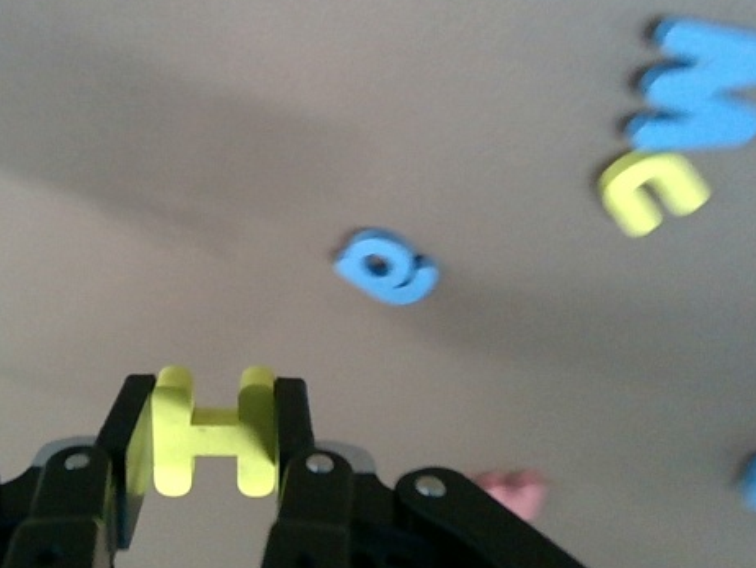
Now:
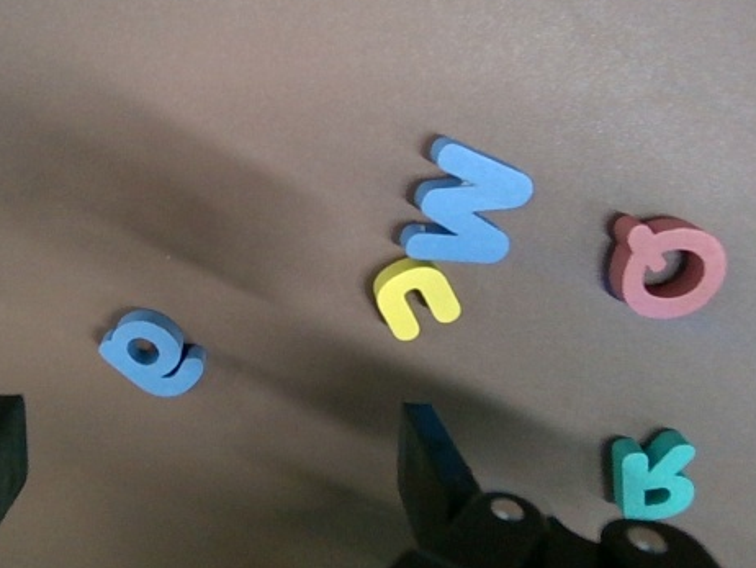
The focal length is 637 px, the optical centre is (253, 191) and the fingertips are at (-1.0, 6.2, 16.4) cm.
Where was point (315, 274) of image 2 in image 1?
[533, 180]
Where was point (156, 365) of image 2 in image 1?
[390, 277]
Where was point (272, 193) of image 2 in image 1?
[482, 108]
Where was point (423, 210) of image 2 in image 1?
[651, 98]
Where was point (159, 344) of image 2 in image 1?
[391, 258]
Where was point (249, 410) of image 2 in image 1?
[483, 312]
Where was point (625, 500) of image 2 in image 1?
out of view
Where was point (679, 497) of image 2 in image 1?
out of view
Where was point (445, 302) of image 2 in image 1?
[687, 190]
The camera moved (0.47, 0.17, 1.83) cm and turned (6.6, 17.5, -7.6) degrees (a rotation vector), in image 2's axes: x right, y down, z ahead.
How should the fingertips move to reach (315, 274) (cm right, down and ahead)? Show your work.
Match in image 1: (533, 180)
Lens distortion: small
Without the rotation = (533, 180) rotated by (-6.6, -17.5, 7.6) degrees = (318, 274)
Disparity in x = 318 - 315 = 3 px, too small to triangulate
Depth ≈ 20.9 cm
Right of the camera = (x - centre x) × depth / focal length = (315 - 253) × 20.9 / 637 = 2.0 cm
Down from the camera = (y - centre y) × depth / focal length = (274 - 191) × 20.9 / 637 = 2.7 cm
From the fingertips = (right, down, depth) - fingertips = (2.0, 2.7, 20.9) - (-1.0, 6.2, 16.4) = (3.0, -3.5, 4.5) cm
Would closing now pinch that exact spot? no
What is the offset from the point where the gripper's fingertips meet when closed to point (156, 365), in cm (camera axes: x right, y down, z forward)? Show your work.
Match in image 1: (390, 277)
Lens distortion: small
Without the rotation = (390, 277) rotated by (-6.6, -17.5, 7.6) degrees = (177, 356)
Disparity in x = 177 - 156 = 21 px
Pixels from centre = 177 - 253 = -76 px
Depth = (focal length × move right - pixels from centre × move ahead) / disparity = (637 × 0.47 - (-76) × 1.83) / 21 = (299.39 - (-139.08)) / 21 = 438.47 / 21 = 20.9 cm
Right of the camera = (x - centre x) × depth / focal length = (156 - 253) × 20.9 / 637 = -3.2 cm
Down from the camera = (y - centre y) × depth / focal length = (365 - 191) × 20.9 / 637 = 5.7 cm
From the fingertips = (right, down, depth) - fingertips = (-3.2, 5.7, 20.9) - (-1.0, 6.2, 16.4) = (-2.2, -0.5, 4.5) cm
Would closing now pinch that exact spot? no
